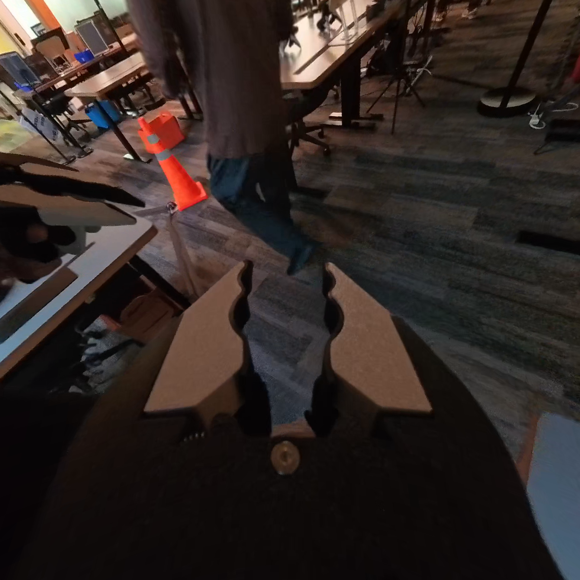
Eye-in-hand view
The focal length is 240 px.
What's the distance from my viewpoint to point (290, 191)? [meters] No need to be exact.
2.1
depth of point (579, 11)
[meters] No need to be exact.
2.7
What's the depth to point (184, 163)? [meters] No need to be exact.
2.9
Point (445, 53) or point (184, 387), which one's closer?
point (184, 387)
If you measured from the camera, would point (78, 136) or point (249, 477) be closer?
point (249, 477)
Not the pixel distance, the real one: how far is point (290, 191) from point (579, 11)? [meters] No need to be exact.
4.0
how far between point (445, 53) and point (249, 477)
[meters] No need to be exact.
4.4
